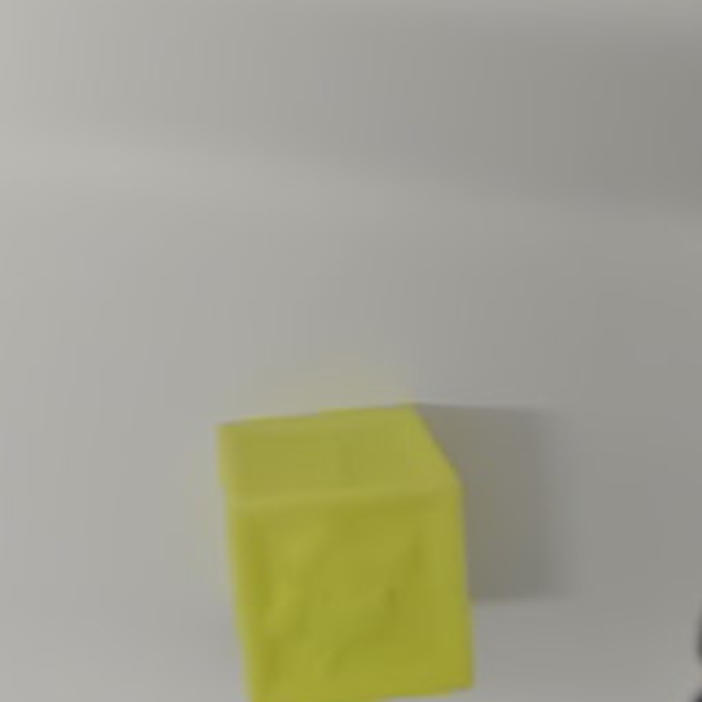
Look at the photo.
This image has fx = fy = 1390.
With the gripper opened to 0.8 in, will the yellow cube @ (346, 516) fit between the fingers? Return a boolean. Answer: false
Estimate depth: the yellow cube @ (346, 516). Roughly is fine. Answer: 13 in
